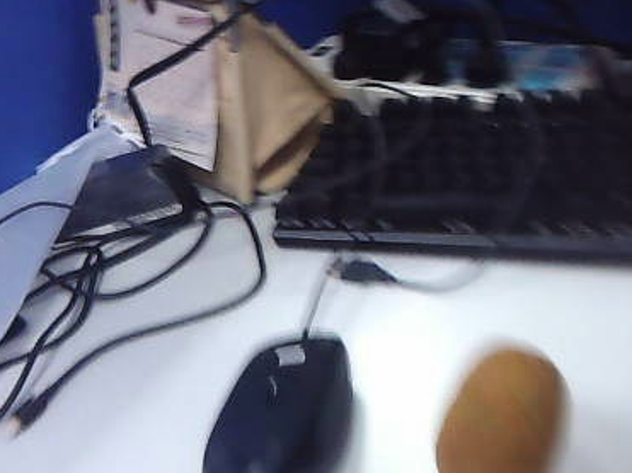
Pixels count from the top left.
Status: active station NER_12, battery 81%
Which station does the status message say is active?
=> The active station is NER_12.
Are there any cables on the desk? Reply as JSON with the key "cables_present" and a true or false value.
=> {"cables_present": true}
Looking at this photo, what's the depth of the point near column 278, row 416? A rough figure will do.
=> The camera sees the point near column 278, row 416 at a depth of 36 centimeters.
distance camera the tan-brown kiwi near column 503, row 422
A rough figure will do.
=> The estimated depth of the tan-brown kiwi near column 503, row 422 from the camera is 30 centimeters.
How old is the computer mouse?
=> I can't tell the mouse's age from a photo.
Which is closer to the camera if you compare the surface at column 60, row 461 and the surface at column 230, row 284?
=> Of the two, the surface at column 60, row 461 and the surface at column 230, row 284, the one nearest the camera is the surface at column 60, row 461.
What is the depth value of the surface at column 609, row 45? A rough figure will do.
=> The distance from the camera to the surface at column 609, row 45 comes out to 56 centimeters.
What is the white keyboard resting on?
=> The keyboard is black, not white, and it rests on a white surface.
